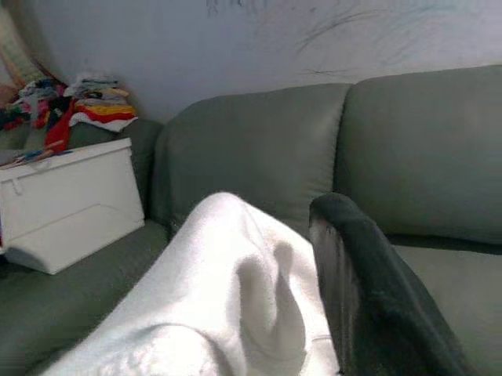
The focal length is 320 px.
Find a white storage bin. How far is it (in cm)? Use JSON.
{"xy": [68, 204], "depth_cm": 83.5}
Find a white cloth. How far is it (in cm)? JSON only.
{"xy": [115, 125], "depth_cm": 119.0}
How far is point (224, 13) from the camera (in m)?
0.974
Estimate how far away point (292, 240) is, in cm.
11.1
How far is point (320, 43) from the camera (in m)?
0.873
